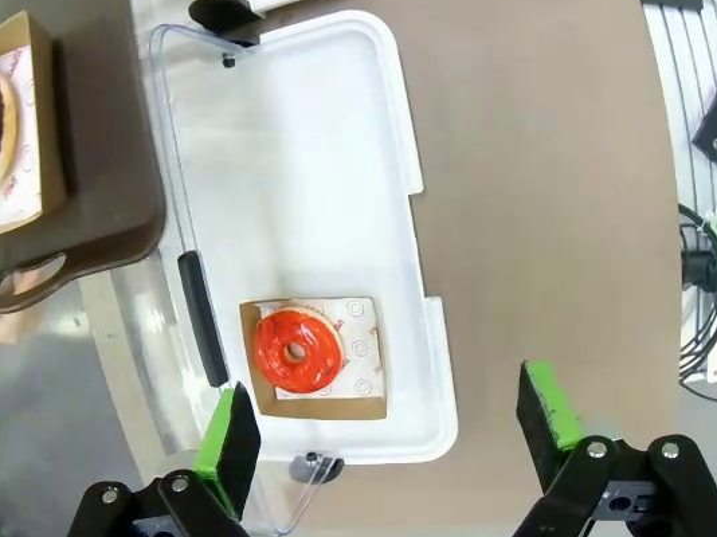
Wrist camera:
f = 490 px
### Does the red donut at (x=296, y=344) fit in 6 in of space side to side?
Yes

